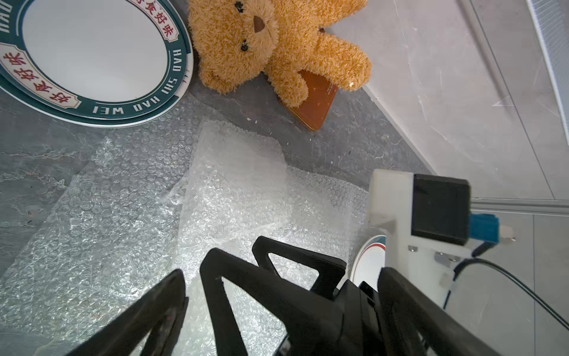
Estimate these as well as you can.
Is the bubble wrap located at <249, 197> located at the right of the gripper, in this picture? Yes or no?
no
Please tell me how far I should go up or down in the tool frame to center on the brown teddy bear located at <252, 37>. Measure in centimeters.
Go 11.9 cm up.
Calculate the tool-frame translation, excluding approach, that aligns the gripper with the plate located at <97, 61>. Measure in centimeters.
The sideways and vertical offset from the gripper's axis to the plate located at <97, 61> is 22.0 cm left and 9.3 cm up.
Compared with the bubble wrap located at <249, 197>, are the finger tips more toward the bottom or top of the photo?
The finger tips are closer to the bottom edge than the bubble wrap located at <249, 197>.
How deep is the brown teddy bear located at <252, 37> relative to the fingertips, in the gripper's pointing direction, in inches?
9.8 in or so.
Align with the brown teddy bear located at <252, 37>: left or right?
Left, I think.
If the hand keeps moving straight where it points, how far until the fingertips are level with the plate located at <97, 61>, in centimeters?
The plate located at <97, 61>: 20.3 cm.
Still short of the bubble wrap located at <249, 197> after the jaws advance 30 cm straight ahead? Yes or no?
no
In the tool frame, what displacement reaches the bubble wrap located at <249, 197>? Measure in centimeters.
Go 5.5 cm left, 9.5 cm down and 21.8 cm forward.
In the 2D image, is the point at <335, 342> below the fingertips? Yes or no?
Yes.
